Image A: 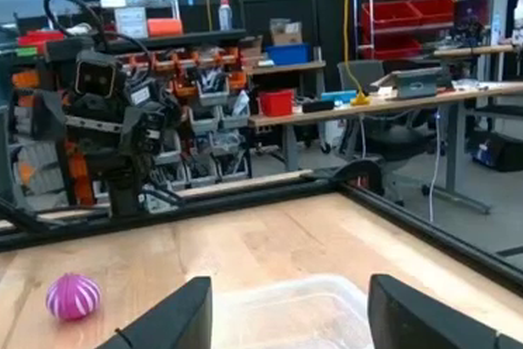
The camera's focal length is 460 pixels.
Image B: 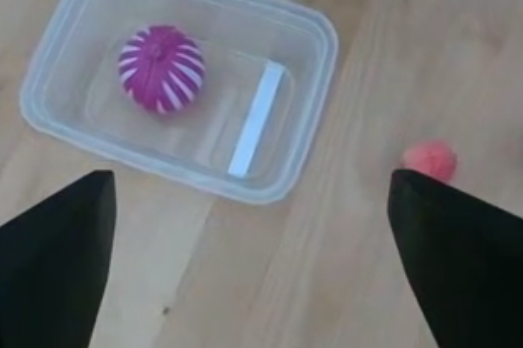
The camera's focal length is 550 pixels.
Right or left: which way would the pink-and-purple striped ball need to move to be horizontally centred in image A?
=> right
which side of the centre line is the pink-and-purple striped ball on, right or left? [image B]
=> left
